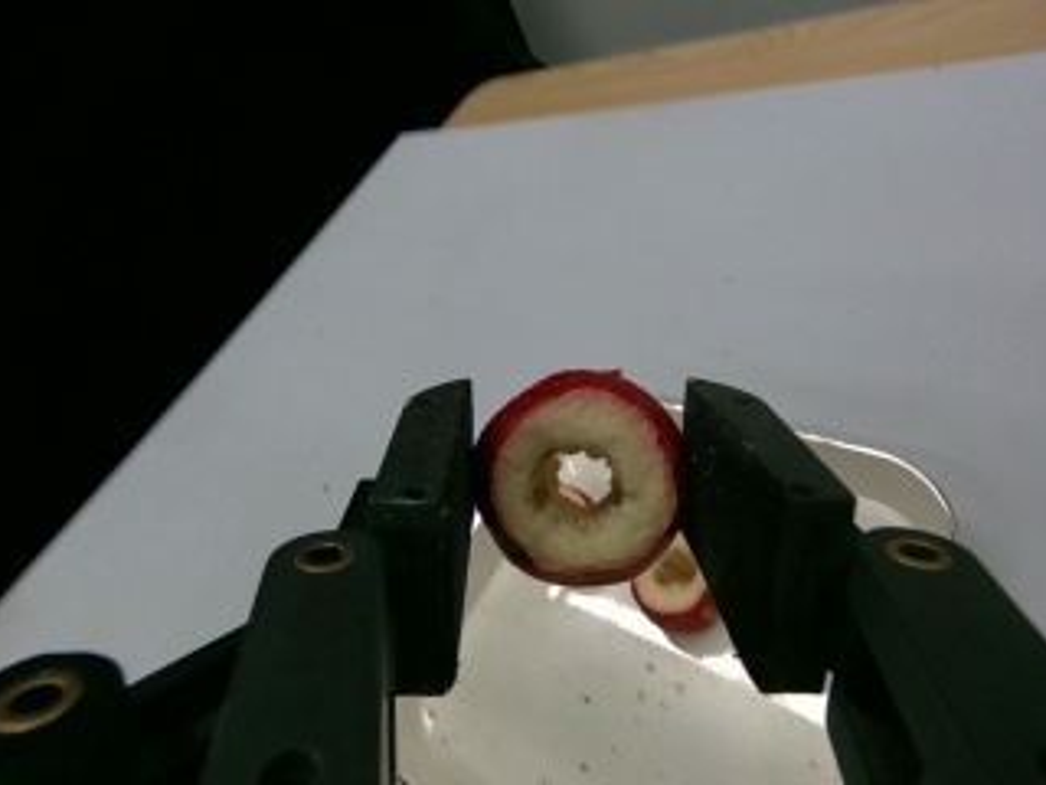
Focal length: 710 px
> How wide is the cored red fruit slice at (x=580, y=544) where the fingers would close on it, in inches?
1.0 inches
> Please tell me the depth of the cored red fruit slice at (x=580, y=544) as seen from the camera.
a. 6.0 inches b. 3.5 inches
b
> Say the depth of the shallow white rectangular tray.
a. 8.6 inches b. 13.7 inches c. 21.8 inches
a
